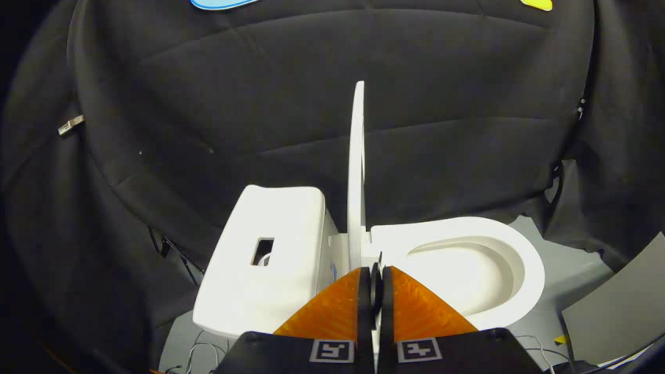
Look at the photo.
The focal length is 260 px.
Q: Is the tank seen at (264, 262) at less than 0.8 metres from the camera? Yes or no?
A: Yes
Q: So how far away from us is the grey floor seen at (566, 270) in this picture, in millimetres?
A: 769 millimetres
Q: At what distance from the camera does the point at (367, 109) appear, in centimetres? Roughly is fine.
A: 66 centimetres
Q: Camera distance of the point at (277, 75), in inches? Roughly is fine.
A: 23 inches
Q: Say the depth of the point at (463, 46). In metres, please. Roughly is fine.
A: 0.53 metres
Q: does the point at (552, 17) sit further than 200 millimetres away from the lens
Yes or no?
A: Yes
